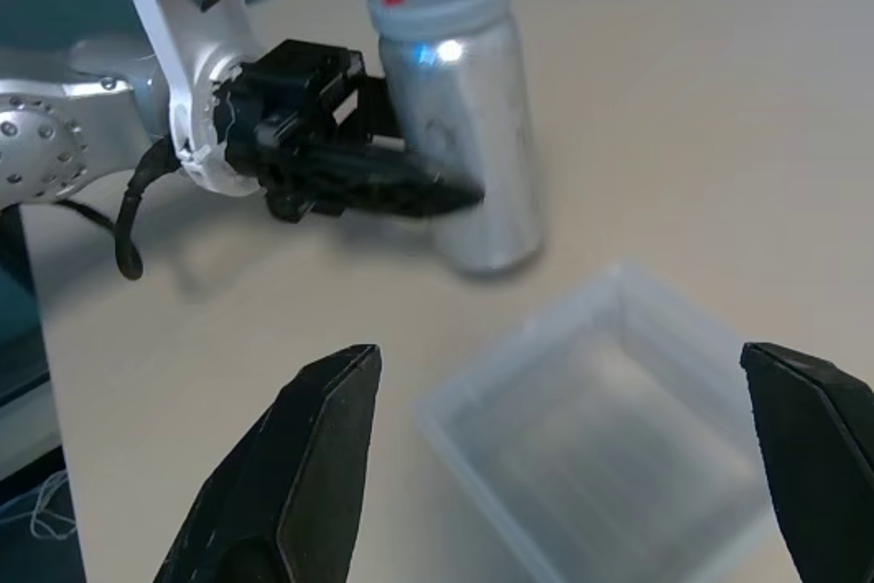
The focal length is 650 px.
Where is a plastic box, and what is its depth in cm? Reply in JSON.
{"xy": [598, 437], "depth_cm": 24.8}
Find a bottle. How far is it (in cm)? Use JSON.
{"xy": [451, 61], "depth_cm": 23.9}
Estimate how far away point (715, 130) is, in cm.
37.0
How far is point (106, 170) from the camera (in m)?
0.310
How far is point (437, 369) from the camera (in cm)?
28.6
